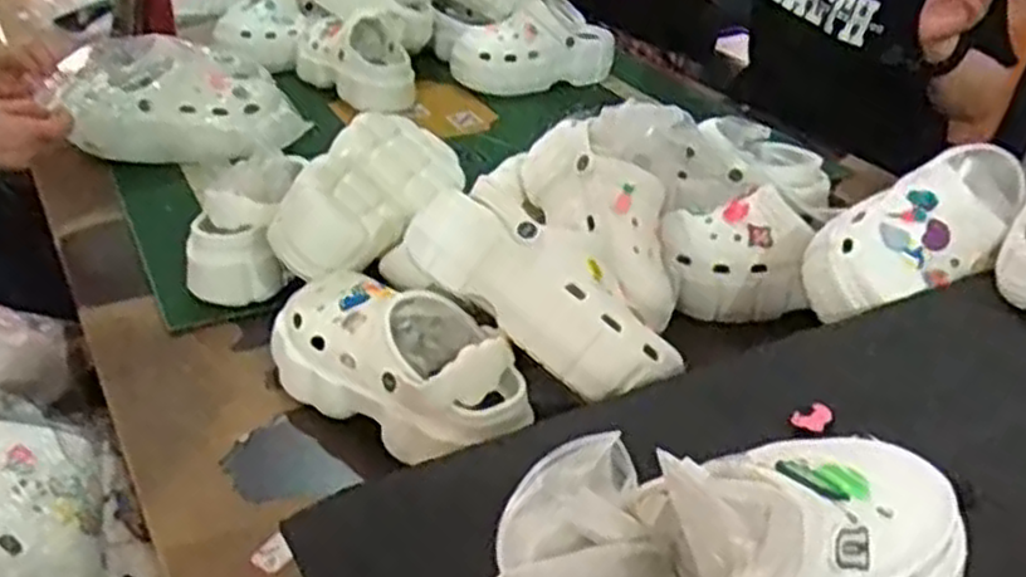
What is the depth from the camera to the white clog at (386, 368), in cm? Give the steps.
Opposite edges: (296, 292), (526, 426)
Actual size across the line of sight: about 21.8 cm
Size in the image = sqrt((526 - 296)^2 + (426 - 292)^2) = 266 px
Focal length: about 920 px
Distance = focal length * actual size / size in the image = 920 * 21.8 / 266 = 75.4 cm
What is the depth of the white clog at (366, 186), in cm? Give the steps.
Opposite edges: (279, 260), (434, 134)
Actual size across the line of sight: about 19.9 cm
Size in the image = sqrt((434 - 279)^2 + (260 - 134)^2) = 200 px
Distance = focal length * actual size / size in the image = 920 * 19.9 / 200 = 91.5 cm
